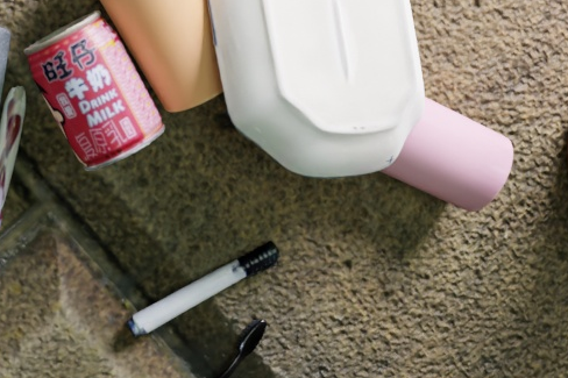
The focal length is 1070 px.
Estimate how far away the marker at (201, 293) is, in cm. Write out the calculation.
Edge pixels: (129, 329), (278, 249)
Physical size across the view ≈ 13.0 cm
Size in pixels = √((278 − 129)² + (329 − 249)²) = 169 px
Depth = focal length × physical size / size in pixels = 1070 × 13.0 / 169 = 82.3 cm
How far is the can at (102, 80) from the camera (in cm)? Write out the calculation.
Edge pixels: (57, 30), (127, 157)
Physical size across the view ≈ 10.1 cm
Size in pixels = √((127 − 57)² + (157 − 30)²) = 145 px
Depth = focal length × physical size / size in pixels = 1070 × 10.1 / 145 = 74.5 cm
